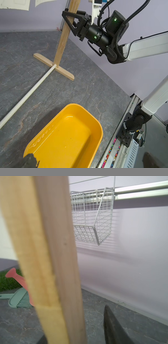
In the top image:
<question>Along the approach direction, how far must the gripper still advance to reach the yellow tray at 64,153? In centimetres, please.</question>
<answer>18.0 cm along the approach axis.</answer>
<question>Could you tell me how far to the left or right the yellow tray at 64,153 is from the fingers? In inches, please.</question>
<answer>Roughly 2.8 in to the left for the yellow tray at 64,153.</answer>
